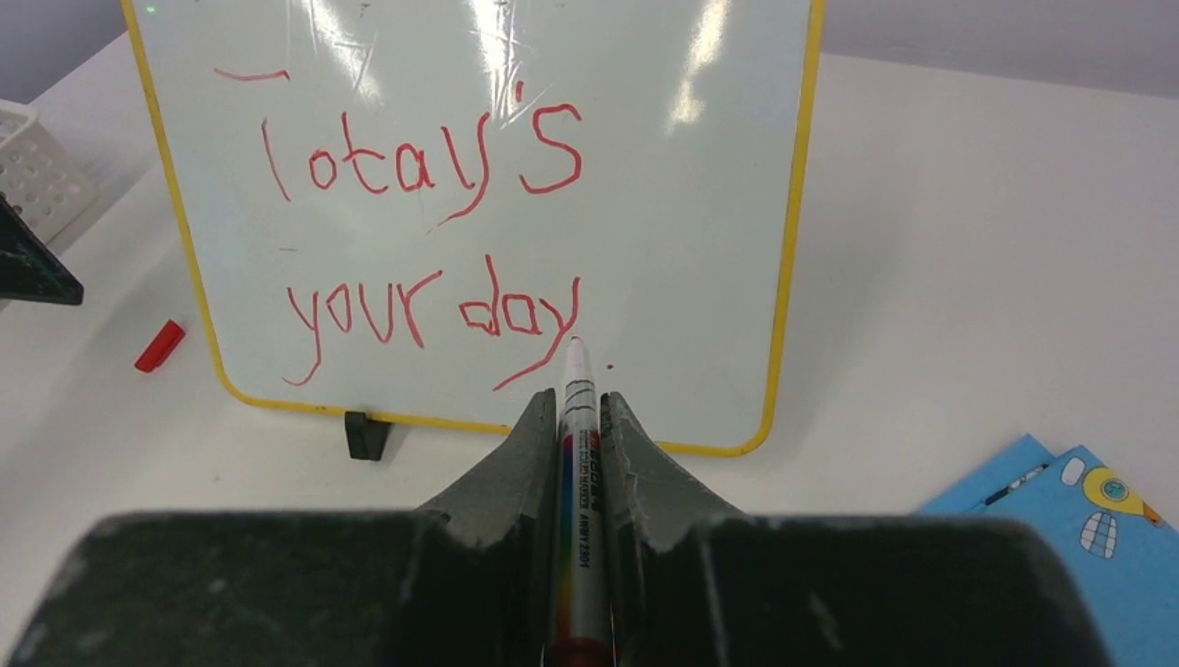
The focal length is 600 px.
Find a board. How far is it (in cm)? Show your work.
Pixel: (484, 177)
Edges: (181, 227), (794, 227)
Size in the image = 794 - 181 = 613 px
Actual size: about 34.7 cm
Distance from the camera = focal length * actual size / size in the image = 600 * 34.7 / 613 = 34.0 cm
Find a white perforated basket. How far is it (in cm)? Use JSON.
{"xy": [46, 188], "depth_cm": 51.0}
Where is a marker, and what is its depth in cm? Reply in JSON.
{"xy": [579, 638], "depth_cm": 8.0}
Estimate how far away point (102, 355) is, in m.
0.45
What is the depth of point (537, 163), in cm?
30.2
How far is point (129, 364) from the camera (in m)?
0.45
